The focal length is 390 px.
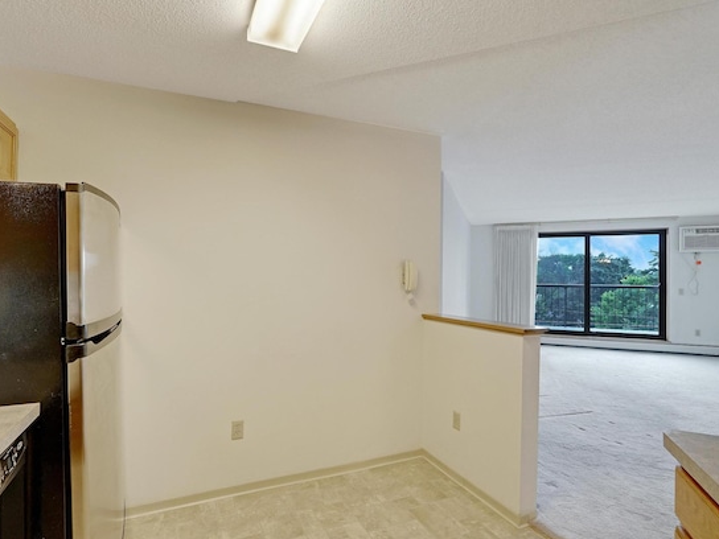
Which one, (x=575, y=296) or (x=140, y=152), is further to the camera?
(x=575, y=296)

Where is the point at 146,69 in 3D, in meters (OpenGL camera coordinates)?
(-1.11, 1.04, -1.99)

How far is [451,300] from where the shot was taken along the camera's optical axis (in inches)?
210

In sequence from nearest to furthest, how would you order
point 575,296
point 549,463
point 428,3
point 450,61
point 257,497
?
point 428,3
point 450,61
point 257,497
point 549,463
point 575,296

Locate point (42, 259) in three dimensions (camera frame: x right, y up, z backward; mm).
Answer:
(-1080, 34, -1294)

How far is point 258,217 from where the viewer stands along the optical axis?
2472 mm

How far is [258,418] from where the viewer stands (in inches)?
96.6

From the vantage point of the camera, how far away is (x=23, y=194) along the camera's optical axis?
1.28m

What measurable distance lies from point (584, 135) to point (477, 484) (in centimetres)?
265

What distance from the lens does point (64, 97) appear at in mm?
2035

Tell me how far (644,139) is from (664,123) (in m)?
0.35

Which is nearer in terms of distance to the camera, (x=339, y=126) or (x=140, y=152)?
(x=140, y=152)

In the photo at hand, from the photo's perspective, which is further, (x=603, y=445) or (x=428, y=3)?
(x=603, y=445)

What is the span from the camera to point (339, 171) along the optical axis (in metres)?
2.71

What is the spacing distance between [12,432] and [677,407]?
5390mm

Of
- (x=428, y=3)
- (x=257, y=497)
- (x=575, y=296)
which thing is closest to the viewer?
(x=428, y=3)

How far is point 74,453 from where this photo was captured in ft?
4.32

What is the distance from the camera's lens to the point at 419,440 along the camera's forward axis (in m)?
2.95

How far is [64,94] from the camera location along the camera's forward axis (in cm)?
203

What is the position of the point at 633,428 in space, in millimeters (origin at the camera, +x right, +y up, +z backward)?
(2450, -1427, -3616)

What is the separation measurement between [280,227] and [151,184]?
788 mm

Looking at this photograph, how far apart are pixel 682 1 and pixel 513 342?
62.9 inches

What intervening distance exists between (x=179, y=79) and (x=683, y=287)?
808 cm
